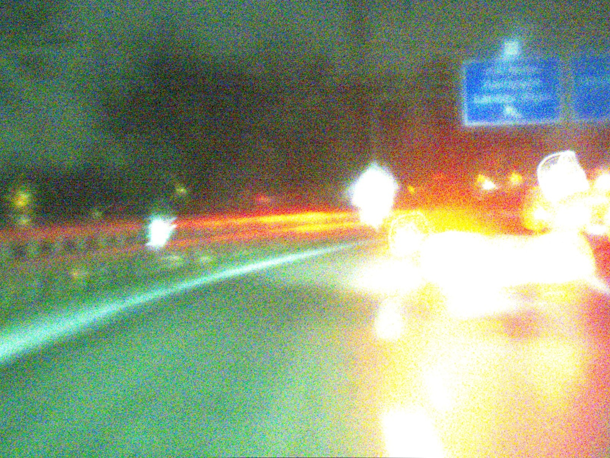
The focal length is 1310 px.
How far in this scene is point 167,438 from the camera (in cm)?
837

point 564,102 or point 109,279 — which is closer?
point 109,279

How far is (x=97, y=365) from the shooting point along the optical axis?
12159 millimetres

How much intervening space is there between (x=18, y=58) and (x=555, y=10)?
128 feet

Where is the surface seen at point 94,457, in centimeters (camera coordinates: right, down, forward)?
(-126, 137, 785)

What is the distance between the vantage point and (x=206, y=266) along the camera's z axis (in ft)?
90.1

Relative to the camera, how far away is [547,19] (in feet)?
197

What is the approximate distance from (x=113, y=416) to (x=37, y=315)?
25.3ft

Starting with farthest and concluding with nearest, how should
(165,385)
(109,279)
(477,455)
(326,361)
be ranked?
(109,279) → (326,361) → (165,385) → (477,455)

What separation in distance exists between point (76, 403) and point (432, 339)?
5875mm

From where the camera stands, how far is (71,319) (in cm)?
1605

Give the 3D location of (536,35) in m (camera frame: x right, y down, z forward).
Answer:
(10.67, -8.83, 60.17)

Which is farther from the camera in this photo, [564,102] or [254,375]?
[564,102]

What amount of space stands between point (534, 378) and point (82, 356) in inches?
173

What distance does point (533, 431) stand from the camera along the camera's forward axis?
891 centimetres

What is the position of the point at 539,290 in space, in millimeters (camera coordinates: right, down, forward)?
(2645, 687, 14761)

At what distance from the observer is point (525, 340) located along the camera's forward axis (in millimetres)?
14966

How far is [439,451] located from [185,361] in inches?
182

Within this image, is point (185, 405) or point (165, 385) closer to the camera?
point (185, 405)

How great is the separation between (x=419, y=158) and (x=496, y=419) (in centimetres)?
5269

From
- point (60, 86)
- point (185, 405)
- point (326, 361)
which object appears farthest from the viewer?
point (60, 86)

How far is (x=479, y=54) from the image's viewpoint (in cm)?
6072

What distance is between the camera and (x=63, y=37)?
24351 mm
